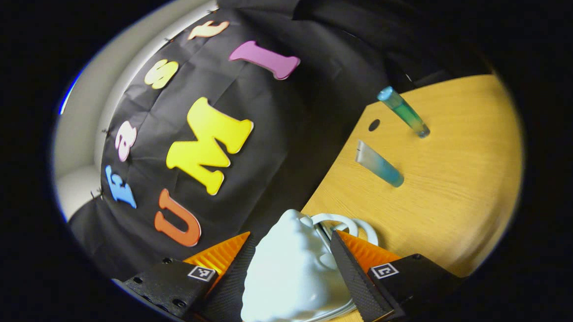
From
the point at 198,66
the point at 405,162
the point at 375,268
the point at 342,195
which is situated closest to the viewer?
the point at 375,268

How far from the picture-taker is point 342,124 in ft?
1.895

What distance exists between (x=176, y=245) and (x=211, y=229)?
1.106 feet

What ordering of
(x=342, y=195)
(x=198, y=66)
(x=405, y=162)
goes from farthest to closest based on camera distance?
(x=198, y=66)
(x=342, y=195)
(x=405, y=162)

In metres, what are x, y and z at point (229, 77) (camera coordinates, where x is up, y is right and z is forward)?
(0.390, -0.235, 0.532)

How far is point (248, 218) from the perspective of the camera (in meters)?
0.578

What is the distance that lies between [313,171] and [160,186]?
714 mm

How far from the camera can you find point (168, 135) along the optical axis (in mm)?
546

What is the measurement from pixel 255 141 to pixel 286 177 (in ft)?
0.608

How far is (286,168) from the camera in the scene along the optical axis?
0.571m

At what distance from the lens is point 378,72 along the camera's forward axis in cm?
50.6

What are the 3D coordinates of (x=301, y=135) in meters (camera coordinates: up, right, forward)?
(0.104, 0.054, 0.563)

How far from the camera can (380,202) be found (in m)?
0.291

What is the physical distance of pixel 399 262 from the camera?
55 millimetres

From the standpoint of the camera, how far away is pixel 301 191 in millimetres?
590

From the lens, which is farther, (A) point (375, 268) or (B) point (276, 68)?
(B) point (276, 68)

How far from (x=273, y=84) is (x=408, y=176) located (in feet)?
1.816

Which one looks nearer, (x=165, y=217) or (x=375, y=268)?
(x=375, y=268)

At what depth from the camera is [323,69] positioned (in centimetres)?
54.8

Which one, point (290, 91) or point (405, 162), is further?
point (290, 91)

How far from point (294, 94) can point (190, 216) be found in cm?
73.0

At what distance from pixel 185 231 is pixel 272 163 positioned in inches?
22.95

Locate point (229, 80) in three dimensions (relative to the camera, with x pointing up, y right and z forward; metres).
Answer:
(0.370, -0.233, 0.533)
